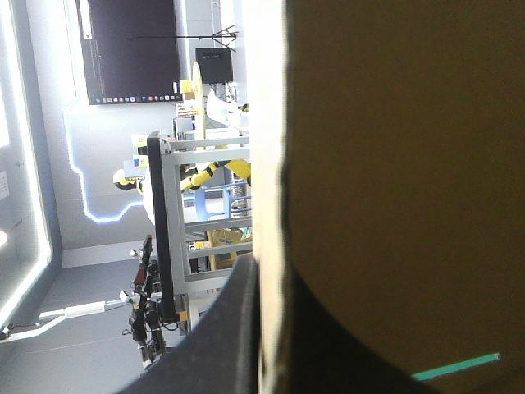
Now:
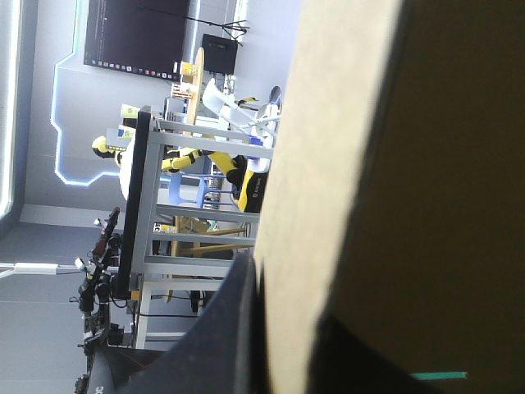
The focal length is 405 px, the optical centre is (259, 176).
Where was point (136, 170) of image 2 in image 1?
[157, 195]
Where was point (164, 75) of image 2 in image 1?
[167, 97]
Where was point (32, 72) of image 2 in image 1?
[43, 124]
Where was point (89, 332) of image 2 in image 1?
[148, 360]
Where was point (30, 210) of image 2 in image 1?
[70, 255]
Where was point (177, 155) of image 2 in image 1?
[195, 172]
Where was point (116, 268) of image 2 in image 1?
[160, 294]
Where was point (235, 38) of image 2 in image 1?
[227, 46]
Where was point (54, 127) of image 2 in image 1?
[75, 171]
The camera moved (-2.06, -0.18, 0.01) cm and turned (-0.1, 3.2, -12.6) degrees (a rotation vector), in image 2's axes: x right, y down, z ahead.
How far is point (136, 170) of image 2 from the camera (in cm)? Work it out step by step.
Same point in image 1: (157, 195)
Lens distortion: small
Corrected for the turn = (157, 195) rotated by (0.1, -3.2, 12.6) degrees = (131, 169)
Parallax in x = 131 - 136 = -5 px, too small to triangulate
Depth: about 165.7 cm
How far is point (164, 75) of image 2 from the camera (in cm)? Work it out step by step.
Same point in image 1: (167, 97)
Lens distortion: small
Corrected for the turn = (167, 97) rotated by (0.1, -3.2, 12.6) degrees = (163, 74)
Parallax in x = 163 - 164 = -1 px, too small to triangulate
Depth: about 578.7 cm
